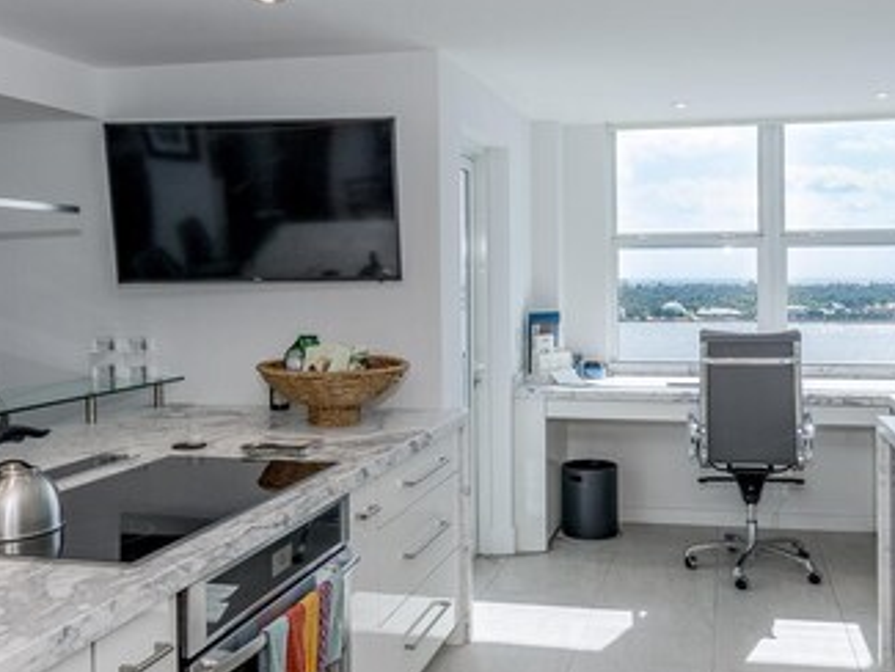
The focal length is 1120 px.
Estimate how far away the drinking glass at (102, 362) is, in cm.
452.3
